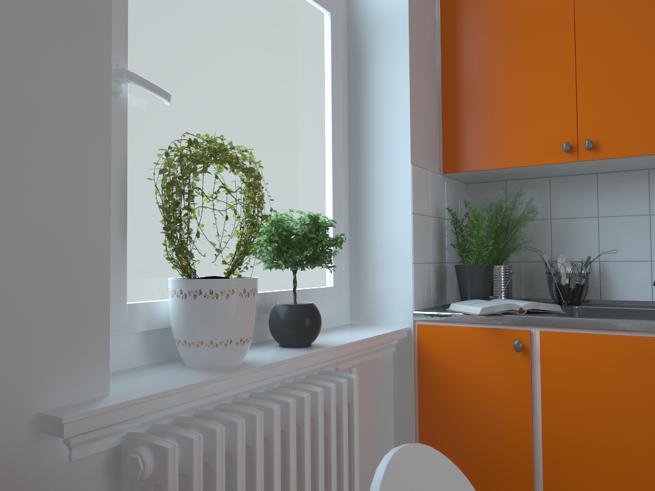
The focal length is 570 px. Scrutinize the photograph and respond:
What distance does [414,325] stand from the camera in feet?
6.92

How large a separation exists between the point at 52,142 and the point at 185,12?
69 cm

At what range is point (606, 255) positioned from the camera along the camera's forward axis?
2.36 meters

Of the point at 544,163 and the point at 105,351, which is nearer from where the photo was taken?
the point at 105,351

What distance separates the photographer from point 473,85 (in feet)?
7.60

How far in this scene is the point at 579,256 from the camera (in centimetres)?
242

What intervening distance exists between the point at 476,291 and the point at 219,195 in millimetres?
1116

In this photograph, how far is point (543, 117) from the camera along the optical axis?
2.17 metres

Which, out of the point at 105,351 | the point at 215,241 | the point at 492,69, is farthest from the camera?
the point at 492,69

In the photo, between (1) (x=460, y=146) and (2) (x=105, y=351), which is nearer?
(2) (x=105, y=351)

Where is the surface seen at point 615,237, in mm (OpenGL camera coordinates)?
(1262, 7, -2344)

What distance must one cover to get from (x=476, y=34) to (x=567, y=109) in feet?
1.62

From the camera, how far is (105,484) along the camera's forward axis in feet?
3.45

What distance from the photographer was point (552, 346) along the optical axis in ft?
6.04

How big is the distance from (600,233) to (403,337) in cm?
100

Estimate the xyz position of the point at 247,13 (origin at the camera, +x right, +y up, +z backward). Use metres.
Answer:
(-0.19, 0.69, -1.72)

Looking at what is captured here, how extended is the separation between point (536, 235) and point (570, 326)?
0.78 m

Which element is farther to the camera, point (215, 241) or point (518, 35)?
point (518, 35)

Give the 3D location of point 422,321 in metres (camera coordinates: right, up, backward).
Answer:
(0.41, -0.31, -2.09)

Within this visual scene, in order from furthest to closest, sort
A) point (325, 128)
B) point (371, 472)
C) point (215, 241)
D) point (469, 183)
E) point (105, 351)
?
point (469, 183) > point (325, 128) > point (371, 472) > point (215, 241) > point (105, 351)

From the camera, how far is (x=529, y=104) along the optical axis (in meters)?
2.20

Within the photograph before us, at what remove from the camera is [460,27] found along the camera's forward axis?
2353mm

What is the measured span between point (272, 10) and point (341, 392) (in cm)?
121
